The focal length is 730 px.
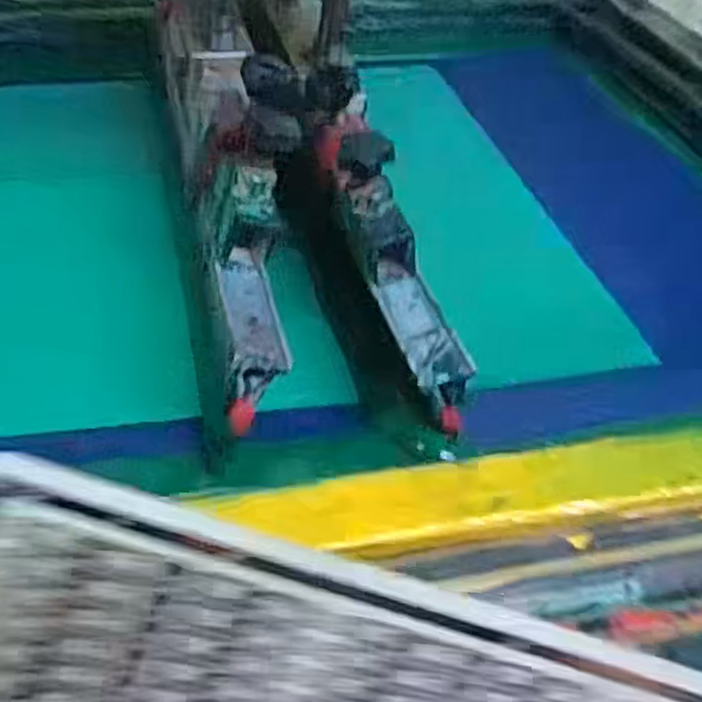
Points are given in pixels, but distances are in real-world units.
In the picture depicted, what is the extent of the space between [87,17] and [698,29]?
0.757 m

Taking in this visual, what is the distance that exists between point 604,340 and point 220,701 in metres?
0.477

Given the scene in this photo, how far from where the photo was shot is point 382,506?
41.1 cm

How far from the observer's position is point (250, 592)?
219mm

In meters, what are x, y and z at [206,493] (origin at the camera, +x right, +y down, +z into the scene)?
(-0.082, 0.078, 0.395)

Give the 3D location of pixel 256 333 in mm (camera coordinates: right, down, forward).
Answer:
(-60, -11, 438)

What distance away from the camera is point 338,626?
233mm

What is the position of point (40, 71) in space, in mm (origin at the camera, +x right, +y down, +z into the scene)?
(-409, -366, 893)

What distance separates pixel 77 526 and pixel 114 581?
0.073 feet

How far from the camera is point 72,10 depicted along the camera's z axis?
2.947ft

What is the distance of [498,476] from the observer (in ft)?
1.393

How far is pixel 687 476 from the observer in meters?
0.445

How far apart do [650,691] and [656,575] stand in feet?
1.336

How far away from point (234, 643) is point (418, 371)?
0.266 metres

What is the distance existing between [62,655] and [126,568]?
0.124ft

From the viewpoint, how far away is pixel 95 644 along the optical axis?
215mm

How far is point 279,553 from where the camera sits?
0.220 m

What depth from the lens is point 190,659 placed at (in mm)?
223
